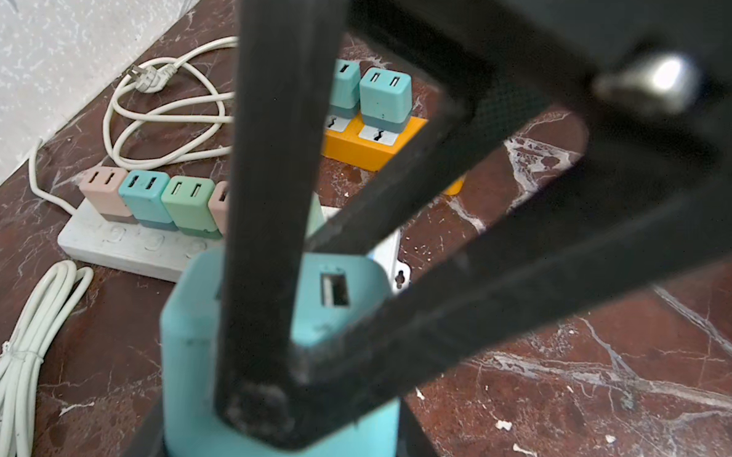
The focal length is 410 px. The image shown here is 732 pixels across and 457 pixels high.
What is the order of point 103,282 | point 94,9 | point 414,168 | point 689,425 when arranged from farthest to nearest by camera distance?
point 94,9 > point 103,282 > point 689,425 > point 414,168

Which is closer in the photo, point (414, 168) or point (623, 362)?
point (414, 168)

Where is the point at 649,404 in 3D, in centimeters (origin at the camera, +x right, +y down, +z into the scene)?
(16.1, 9.3, 29.4)

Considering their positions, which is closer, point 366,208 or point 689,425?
point 366,208

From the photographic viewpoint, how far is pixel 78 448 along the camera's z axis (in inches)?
11.07

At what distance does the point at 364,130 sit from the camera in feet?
1.273

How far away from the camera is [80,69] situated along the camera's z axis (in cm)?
50.7

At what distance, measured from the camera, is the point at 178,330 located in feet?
0.206

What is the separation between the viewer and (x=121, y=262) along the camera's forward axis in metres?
0.334

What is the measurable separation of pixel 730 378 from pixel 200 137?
1.465 ft

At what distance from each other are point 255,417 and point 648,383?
303mm

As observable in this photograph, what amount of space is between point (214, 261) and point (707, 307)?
1.147 feet

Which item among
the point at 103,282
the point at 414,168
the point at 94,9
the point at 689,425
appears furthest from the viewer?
the point at 94,9

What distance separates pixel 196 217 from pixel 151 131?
222 millimetres

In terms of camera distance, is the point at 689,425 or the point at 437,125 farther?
the point at 689,425

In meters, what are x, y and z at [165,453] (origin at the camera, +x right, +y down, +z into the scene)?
(-0.037, 0.038, 0.075)

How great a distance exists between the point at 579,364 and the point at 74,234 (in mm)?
404

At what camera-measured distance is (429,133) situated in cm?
9.8

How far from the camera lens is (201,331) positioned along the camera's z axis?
0.207ft

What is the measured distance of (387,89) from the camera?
35.0cm

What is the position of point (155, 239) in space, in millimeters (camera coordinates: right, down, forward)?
(-181, 9, 334)

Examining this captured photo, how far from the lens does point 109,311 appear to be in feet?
1.098

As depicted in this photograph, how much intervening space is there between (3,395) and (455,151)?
357 mm
